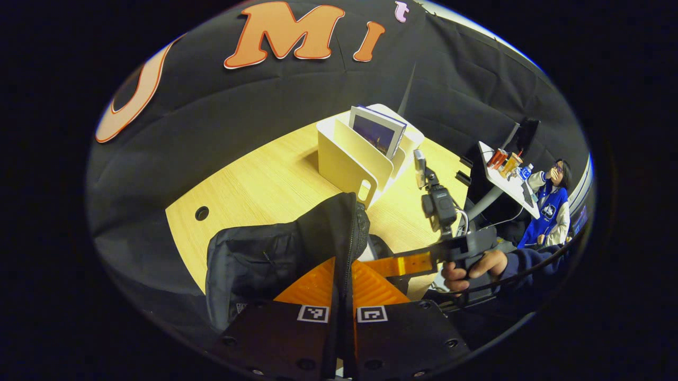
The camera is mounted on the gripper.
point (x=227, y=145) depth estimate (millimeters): 487
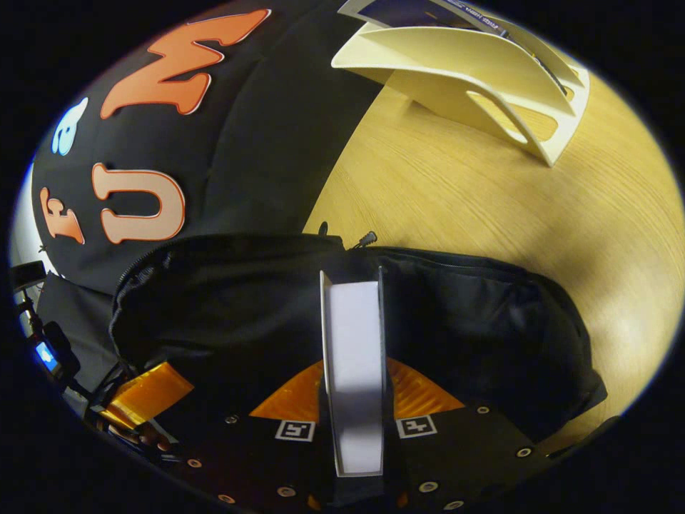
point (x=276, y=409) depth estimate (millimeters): 75
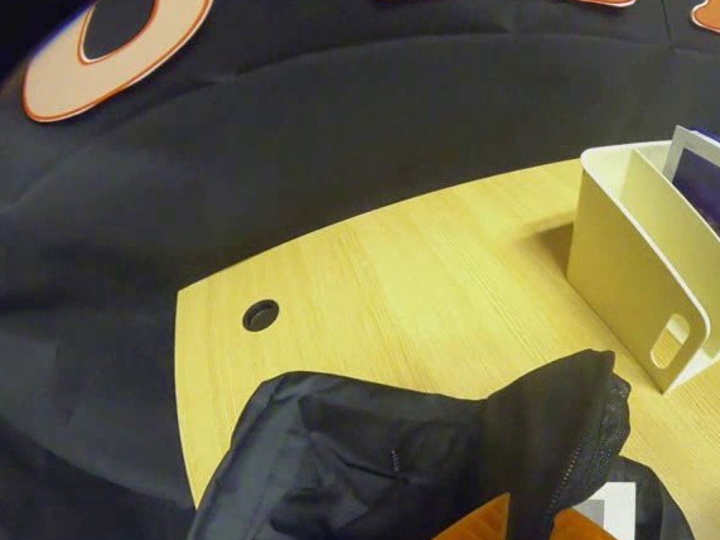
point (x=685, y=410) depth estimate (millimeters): 295
